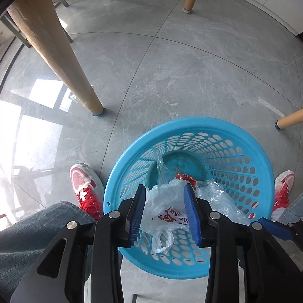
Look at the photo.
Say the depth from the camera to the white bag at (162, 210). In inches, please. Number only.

8.6

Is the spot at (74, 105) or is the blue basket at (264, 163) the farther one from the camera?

spot at (74, 105)

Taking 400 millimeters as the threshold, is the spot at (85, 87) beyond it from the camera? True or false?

false

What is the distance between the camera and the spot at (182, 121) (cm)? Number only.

16.3

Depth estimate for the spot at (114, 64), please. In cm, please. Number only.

41.9

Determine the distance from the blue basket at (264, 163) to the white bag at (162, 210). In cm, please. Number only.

17.4

